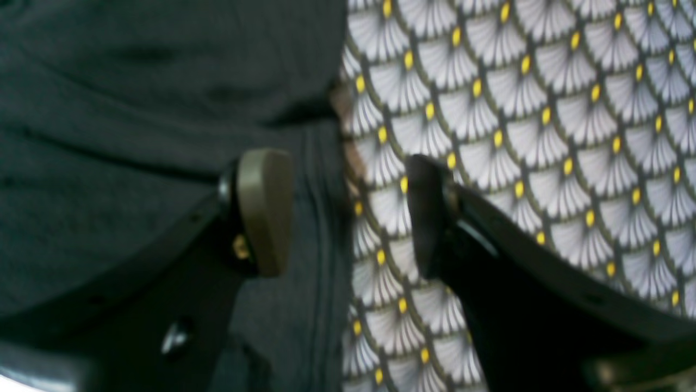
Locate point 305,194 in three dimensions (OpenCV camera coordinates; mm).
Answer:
(-24, -1, 162)

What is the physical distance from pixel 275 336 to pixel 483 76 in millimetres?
182

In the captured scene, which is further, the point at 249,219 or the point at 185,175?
the point at 185,175

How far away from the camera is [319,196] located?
0.163 metres

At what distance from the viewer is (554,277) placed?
58 mm

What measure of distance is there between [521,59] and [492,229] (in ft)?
0.440

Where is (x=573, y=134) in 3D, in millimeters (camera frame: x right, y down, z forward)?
(122, -34, 160)

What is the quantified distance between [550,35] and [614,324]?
6.70 inches

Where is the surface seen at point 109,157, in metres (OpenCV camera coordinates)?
(-0.135, -0.022, 0.167)

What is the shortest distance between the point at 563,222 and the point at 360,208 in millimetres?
110

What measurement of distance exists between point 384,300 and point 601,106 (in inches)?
6.23

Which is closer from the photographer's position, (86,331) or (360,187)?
(86,331)

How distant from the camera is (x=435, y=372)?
165 millimetres

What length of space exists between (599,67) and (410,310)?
0.549 feet

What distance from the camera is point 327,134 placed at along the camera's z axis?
0.531ft

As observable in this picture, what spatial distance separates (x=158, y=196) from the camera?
0.167 m

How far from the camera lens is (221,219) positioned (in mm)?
79

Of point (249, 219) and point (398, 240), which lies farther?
point (398, 240)

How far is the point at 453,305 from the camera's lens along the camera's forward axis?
16.4cm

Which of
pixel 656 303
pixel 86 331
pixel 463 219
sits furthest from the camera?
pixel 656 303

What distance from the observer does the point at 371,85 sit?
0.162 metres

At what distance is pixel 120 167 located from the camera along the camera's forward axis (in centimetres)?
16.7

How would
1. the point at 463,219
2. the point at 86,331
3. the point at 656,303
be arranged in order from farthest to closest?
the point at 656,303
the point at 463,219
the point at 86,331
